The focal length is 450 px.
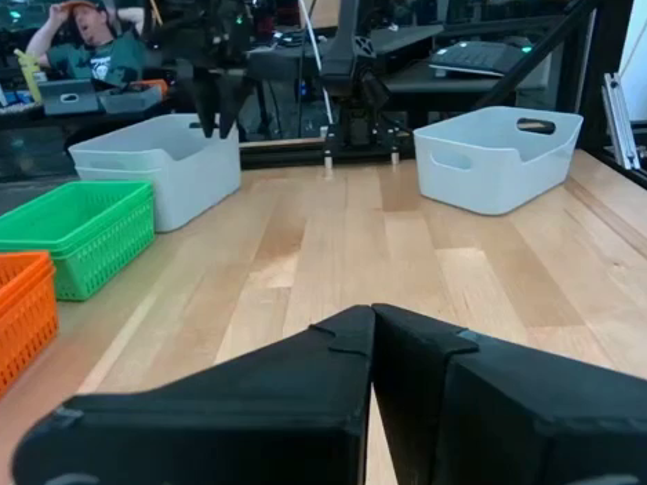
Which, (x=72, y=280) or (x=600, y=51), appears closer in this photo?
(x=72, y=280)

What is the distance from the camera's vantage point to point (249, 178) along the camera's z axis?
718 mm

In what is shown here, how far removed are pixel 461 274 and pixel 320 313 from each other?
0.14 meters

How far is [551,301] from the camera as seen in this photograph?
1.184ft

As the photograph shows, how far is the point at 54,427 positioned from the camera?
36 millimetres

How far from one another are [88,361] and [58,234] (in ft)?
0.73

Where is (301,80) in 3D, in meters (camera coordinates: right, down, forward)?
(-0.028, -0.205, 0.567)

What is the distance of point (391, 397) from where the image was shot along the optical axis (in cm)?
8.4

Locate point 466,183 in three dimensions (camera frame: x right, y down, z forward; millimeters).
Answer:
(164, -67, 507)

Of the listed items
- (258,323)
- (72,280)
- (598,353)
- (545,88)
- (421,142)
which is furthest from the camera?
(545,88)

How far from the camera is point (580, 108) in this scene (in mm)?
668

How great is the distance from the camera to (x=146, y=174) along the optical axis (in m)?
0.53

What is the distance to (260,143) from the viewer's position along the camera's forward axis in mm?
789

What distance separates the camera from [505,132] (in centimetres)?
62.7

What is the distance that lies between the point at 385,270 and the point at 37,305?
29.8 centimetres

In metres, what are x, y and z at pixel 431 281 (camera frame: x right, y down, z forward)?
(0.098, 0.036, 0.406)

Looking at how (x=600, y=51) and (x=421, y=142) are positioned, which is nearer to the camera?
(x=421, y=142)

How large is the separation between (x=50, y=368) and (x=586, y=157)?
2.320 ft

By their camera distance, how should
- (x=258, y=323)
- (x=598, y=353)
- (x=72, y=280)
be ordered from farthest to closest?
(x=72, y=280), (x=258, y=323), (x=598, y=353)

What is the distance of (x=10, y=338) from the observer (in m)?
0.33

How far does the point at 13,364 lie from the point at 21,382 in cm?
1.6

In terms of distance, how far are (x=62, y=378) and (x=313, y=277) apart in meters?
0.22

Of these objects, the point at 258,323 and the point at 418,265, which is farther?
the point at 418,265
